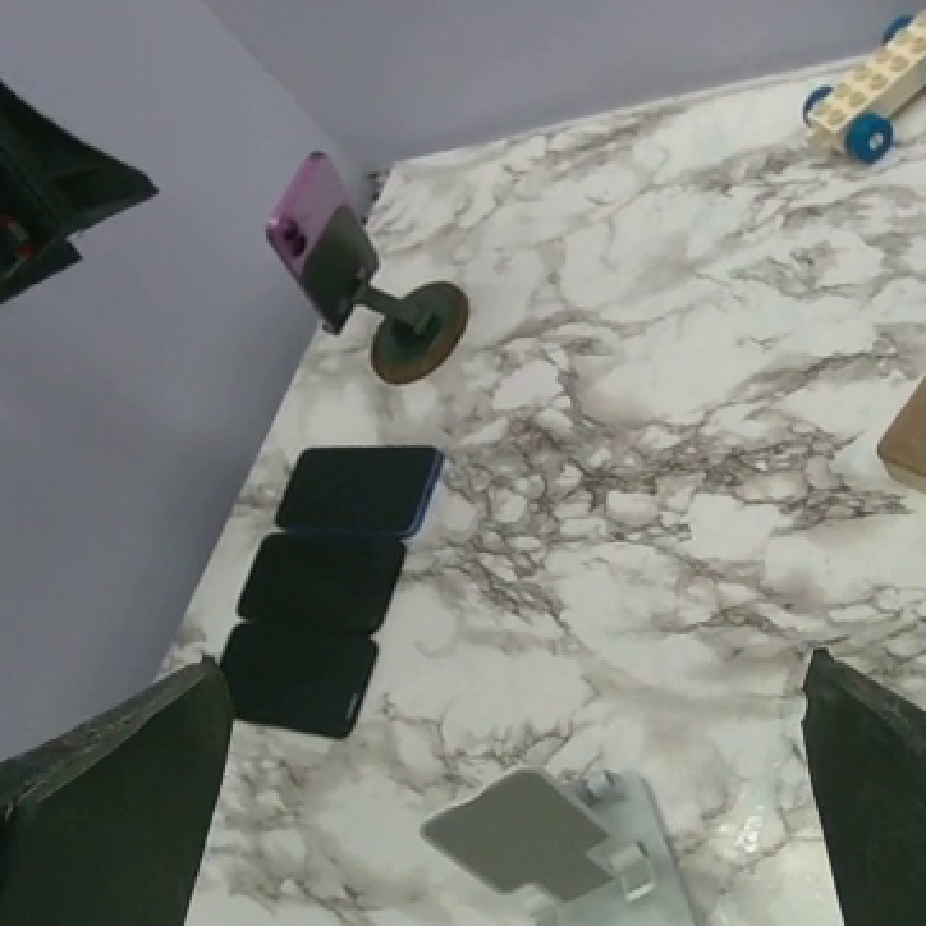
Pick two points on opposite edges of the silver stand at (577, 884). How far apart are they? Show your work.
Real size ≈ 8.3 cm
Endpoints: (535, 925), (656, 811)
Size in pixels = √((656 - 535)² + (925 - 811)²) = 166 px
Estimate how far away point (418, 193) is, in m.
0.887
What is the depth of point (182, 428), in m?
0.839
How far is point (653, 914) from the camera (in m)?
0.482
